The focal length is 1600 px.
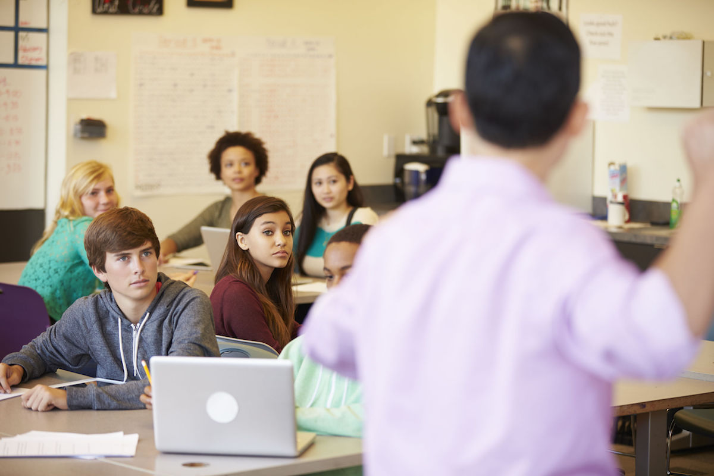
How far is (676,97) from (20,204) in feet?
10.8

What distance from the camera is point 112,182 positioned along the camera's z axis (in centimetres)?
663

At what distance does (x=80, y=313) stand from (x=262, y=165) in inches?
159

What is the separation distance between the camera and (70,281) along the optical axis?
6073 millimetres

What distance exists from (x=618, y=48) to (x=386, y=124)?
7.03 ft

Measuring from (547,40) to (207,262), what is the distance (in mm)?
6352

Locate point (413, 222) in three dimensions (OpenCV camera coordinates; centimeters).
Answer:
(5, -2, 154)

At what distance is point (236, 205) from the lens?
7.86 metres

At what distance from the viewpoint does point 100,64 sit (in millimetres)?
8118

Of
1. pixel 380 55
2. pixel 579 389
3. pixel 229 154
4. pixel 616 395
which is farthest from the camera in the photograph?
pixel 380 55

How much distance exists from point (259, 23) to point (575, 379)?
766 cm

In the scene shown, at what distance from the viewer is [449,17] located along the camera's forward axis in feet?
32.3

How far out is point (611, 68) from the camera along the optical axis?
8206mm

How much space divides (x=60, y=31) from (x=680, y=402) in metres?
4.99

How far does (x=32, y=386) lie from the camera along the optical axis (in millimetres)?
3919

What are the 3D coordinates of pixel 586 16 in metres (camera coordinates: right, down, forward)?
(1.19, -1.15, 8.31)

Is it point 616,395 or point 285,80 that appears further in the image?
point 285,80

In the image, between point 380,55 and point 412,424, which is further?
point 380,55

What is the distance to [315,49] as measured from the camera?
30.5ft

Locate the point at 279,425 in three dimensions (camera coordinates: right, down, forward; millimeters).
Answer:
(-135, 330, 2810)

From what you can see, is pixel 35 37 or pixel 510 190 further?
pixel 35 37

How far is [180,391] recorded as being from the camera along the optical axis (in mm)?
2792

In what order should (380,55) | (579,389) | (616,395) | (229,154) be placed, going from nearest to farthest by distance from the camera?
1. (579,389)
2. (616,395)
3. (229,154)
4. (380,55)
